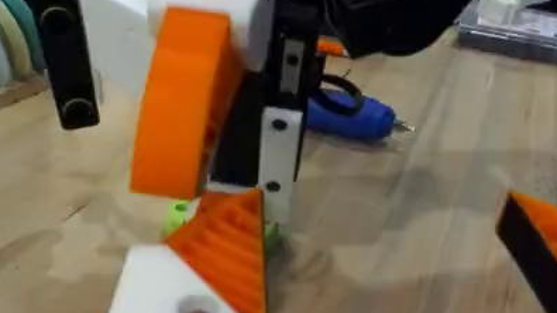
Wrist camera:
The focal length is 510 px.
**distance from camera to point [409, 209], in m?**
Approximately 0.464 m.

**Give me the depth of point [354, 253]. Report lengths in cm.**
Close to 41.0 cm.

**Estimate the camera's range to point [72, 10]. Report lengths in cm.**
Close to 30.2 cm.

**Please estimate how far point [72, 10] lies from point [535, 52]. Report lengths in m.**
Just about 0.693 m.

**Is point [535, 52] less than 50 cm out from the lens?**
No

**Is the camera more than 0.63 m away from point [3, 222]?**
No

